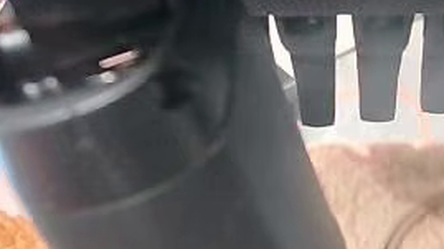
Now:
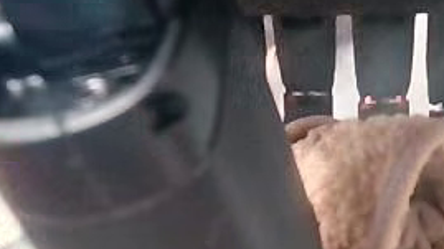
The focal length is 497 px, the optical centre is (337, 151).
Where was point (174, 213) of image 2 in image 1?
on the gripper
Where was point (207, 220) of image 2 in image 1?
on the gripper
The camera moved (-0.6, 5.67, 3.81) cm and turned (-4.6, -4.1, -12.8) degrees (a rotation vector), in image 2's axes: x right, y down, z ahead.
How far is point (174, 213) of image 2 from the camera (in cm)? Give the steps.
Same point in image 1: it moves with the camera, so can't triangulate
Depth by eye: about 5.5 cm
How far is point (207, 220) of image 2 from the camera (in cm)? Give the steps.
Same point in image 1: it moves with the camera, so can't triangulate
Depth by eye: about 5.7 cm
